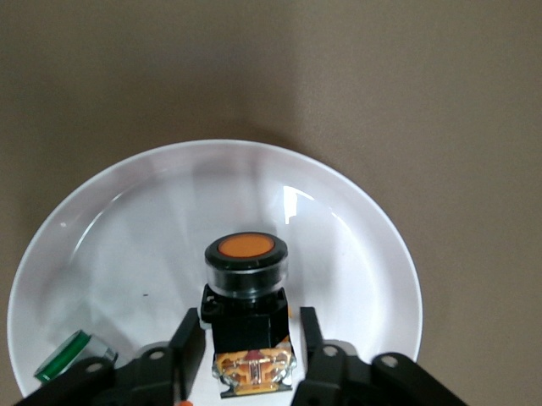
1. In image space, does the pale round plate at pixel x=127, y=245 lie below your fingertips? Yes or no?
No.
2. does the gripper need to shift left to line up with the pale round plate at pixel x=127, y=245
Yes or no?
Yes.
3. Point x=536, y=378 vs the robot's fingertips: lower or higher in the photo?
Lower.
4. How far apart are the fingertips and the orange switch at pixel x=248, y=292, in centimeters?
About 4 cm.
